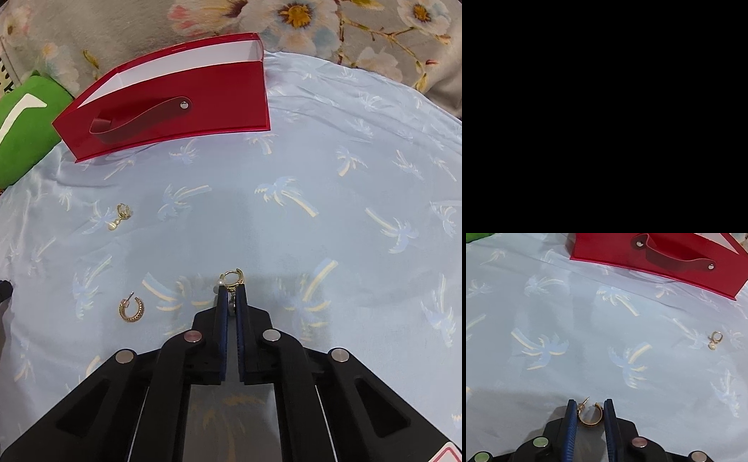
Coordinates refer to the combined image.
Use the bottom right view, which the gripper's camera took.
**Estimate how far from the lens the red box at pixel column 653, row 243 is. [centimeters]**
25.1

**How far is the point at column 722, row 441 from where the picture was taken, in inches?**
5.2

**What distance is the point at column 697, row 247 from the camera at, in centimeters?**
25.3

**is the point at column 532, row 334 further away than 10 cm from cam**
Yes.

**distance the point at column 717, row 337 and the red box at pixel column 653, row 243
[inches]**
6.2

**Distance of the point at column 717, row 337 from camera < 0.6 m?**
Yes.

